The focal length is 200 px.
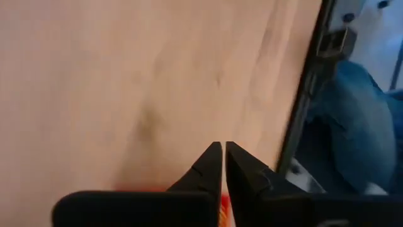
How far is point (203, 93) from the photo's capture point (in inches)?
11.63

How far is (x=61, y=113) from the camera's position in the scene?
237 millimetres

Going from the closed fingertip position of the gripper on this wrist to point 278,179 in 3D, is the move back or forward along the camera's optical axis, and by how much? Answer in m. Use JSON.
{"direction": "back", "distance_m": 0.044}

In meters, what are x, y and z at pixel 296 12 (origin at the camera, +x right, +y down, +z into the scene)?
(0.162, -0.178, 0.351)

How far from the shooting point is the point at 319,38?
13.89 inches

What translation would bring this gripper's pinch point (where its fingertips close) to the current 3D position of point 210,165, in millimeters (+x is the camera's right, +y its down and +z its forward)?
(-8, 0, -33)

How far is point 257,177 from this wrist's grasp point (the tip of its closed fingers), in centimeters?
4.3

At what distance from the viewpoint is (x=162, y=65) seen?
0.275 meters

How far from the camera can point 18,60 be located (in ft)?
0.727

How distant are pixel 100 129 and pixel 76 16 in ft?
0.452

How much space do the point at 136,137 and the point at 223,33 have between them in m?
0.195

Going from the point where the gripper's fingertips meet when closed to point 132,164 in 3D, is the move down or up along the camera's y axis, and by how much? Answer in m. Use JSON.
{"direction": "down", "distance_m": 0.044}

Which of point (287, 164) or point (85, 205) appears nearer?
point (85, 205)

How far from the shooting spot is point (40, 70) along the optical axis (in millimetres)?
229

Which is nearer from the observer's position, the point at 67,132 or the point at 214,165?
the point at 214,165

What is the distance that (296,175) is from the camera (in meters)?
0.357

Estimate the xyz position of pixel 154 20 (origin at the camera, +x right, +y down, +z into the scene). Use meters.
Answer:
(-0.065, -0.125, 0.270)

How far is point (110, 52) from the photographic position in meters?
0.253

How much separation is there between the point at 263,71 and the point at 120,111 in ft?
0.737

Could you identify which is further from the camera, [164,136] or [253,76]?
[253,76]

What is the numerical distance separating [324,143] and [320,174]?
2.25 inches

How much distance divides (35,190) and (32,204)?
1.5 cm

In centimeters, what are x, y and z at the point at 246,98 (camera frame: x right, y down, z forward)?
(6.9, -2.6, 32.1)

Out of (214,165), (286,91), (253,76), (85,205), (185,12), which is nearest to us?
(85,205)

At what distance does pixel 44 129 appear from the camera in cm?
23.1

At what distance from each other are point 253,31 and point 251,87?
0.291 ft

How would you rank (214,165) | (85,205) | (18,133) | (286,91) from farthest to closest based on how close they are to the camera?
(286,91) > (18,133) > (214,165) > (85,205)
